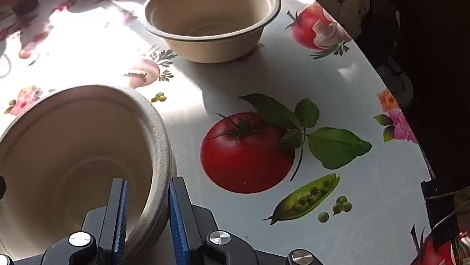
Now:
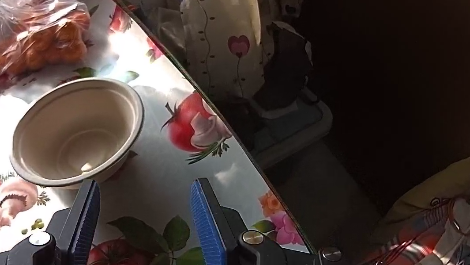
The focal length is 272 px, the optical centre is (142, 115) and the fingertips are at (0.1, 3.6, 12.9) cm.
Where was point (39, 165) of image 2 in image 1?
[173, 31]
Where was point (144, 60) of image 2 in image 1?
out of view
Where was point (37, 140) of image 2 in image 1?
[166, 19]
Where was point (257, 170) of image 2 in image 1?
[375, 70]
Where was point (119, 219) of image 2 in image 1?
[250, 95]
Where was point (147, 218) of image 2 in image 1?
[277, 97]
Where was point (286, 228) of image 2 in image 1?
[401, 125]
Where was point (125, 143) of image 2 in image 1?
[261, 21]
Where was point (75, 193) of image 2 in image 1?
[201, 71]
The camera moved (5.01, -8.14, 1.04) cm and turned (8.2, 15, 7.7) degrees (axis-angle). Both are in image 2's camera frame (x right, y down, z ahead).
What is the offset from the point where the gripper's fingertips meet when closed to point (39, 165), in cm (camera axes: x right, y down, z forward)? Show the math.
Same point in image 1: (173, 31)
Lens distortion: small
Without the rotation = (173, 31) rotated by (-8.2, -15, -7.7) degrees = (93, 73)
Parallax in y = 73 - 165 = -92 px
Pixels from centre = 73 - 115 = -42 px
Depth = (focal length · move down - pixels from centre · move ahead) / parallax = (272 · (-8.14) - (-42) · 1.04) / (-92) = (-2214.08 - (-43.68)) / (-92) = -2170.4 / (-92) = 23.6 cm
Right of the camera ≈ -9.5 cm
Down from the camera ≈ 4.6 cm
Offset = (right, down, depth) - fingertips = (-9.5, 4.6, 23.6) - (0.1, 3.6, 12.9) = (-9.6, 1.0, 10.7) cm
Between the fingers? no
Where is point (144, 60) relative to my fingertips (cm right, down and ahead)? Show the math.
Same point in image 1: out of view, so can't triangulate
Estimated depth ≈ 35.9 cm
Right of the camera ≈ 0.2 cm
Down from the camera ≈ -7.4 cm
Offset = (right, down, depth) - fingertips = (0.2, -7.4, 35.9) - (0.1, 3.6, 12.9) = (0.1, -11.0, 23.0) cm
Between the fingers? no
